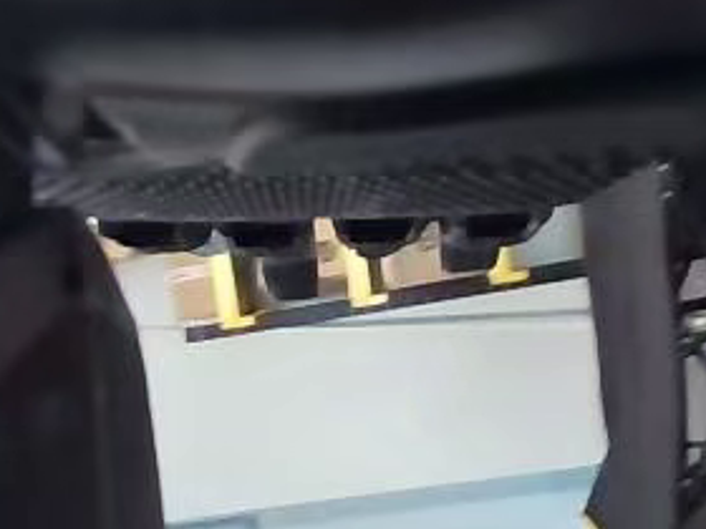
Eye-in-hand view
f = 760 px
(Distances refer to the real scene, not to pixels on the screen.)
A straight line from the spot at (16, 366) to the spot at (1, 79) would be 1.9 cm long.
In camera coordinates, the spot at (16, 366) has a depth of 5.1 cm.
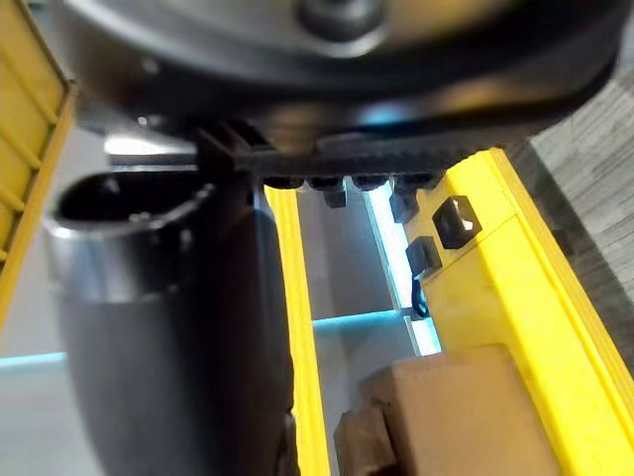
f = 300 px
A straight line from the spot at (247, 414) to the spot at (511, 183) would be 73.9 cm long.
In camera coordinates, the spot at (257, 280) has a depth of 6.9 cm.
